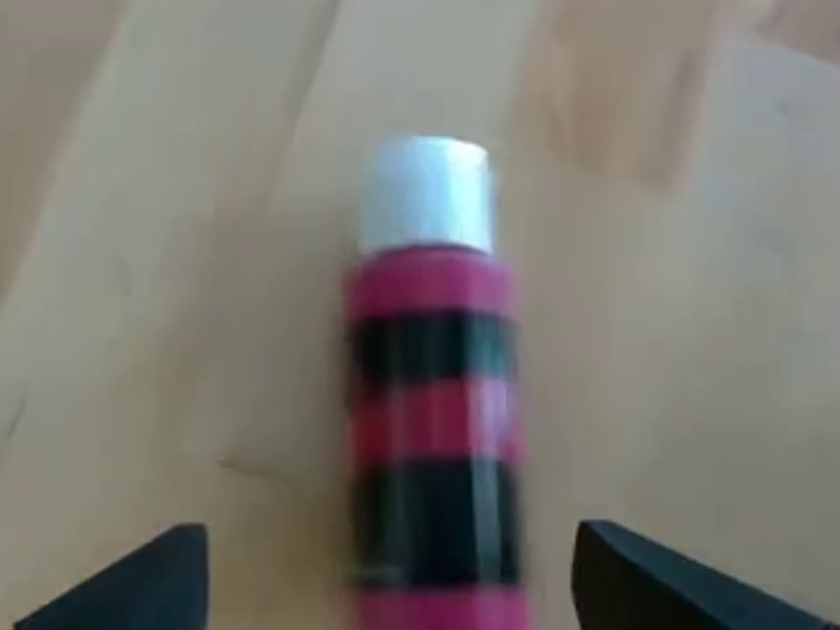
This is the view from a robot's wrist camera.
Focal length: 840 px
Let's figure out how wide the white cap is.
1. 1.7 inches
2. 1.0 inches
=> 2
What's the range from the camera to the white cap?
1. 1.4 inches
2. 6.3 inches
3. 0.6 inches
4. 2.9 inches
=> 2
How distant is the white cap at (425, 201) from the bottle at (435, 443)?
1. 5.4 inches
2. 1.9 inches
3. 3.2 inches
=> 2
